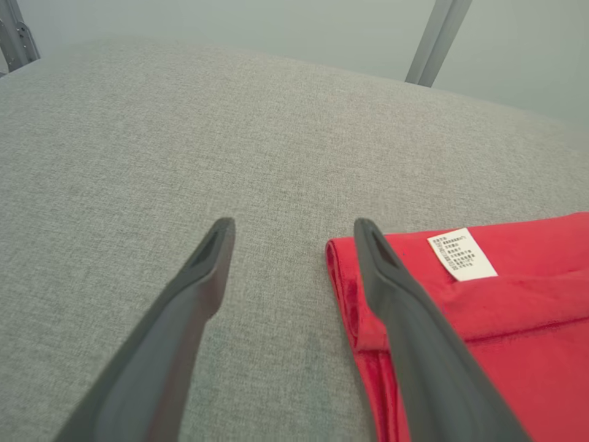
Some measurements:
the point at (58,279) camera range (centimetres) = 14.5
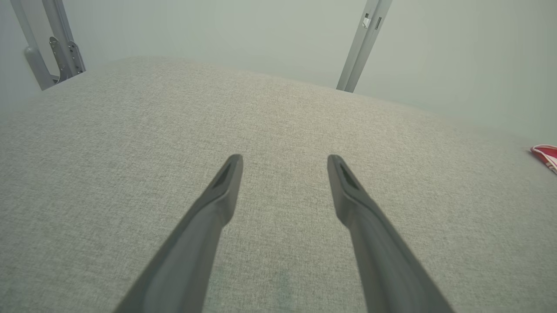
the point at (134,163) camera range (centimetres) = 19.6
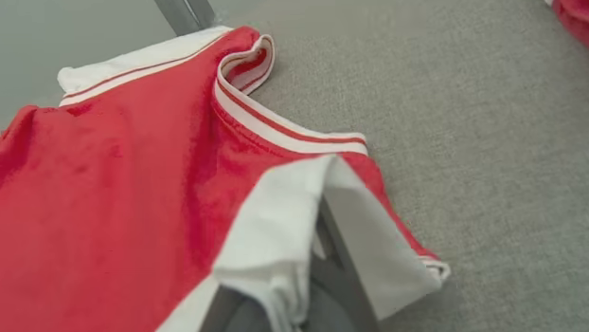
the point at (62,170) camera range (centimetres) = 28.9
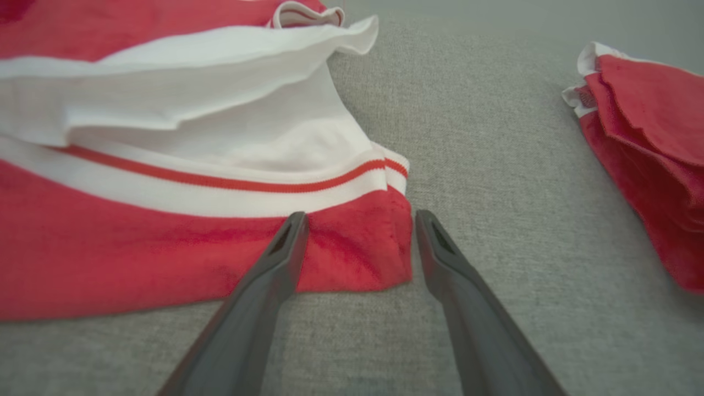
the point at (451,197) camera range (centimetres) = 11.7
